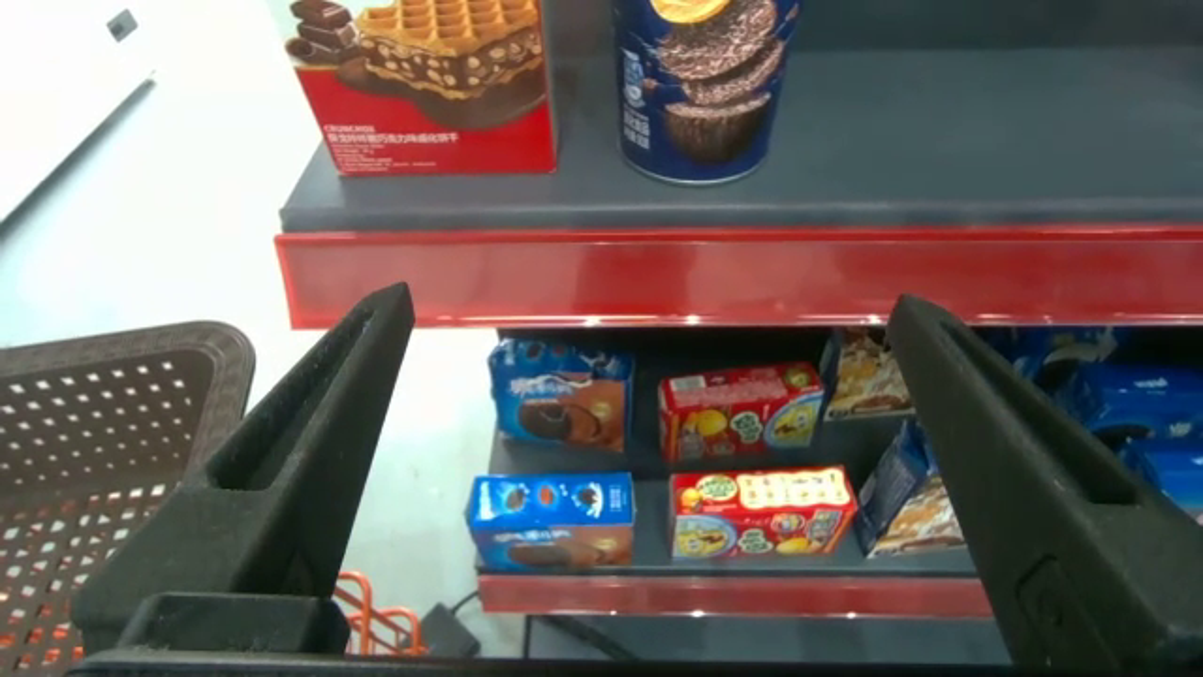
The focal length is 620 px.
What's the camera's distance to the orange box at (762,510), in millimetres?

Depth: 461mm.

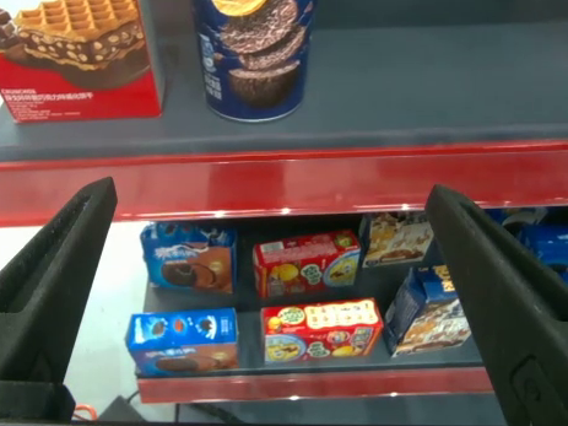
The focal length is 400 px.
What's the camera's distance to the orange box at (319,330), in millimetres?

Depth: 458mm.

